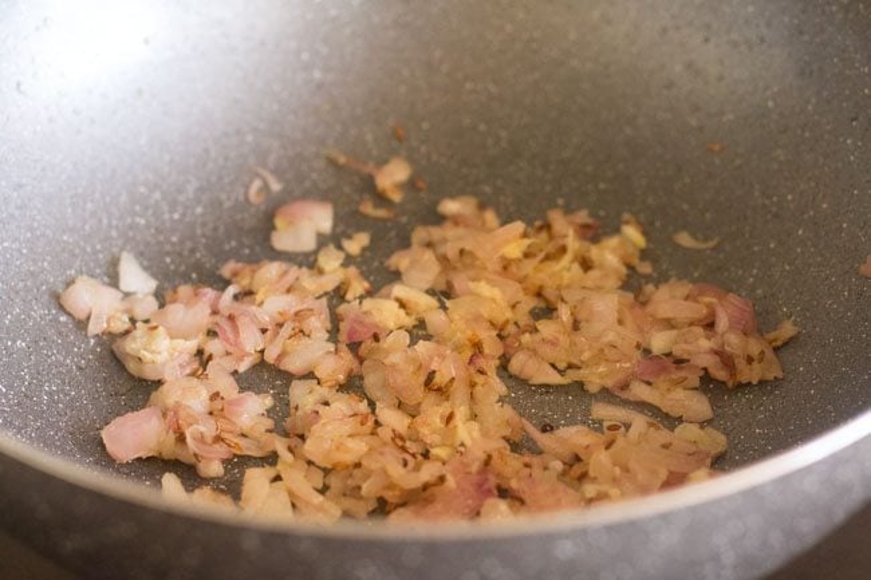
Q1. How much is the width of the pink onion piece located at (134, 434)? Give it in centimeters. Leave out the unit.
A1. 1.1

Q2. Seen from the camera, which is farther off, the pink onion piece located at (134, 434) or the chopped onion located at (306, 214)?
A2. chopped onion

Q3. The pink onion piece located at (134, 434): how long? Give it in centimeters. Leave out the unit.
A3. 1.5

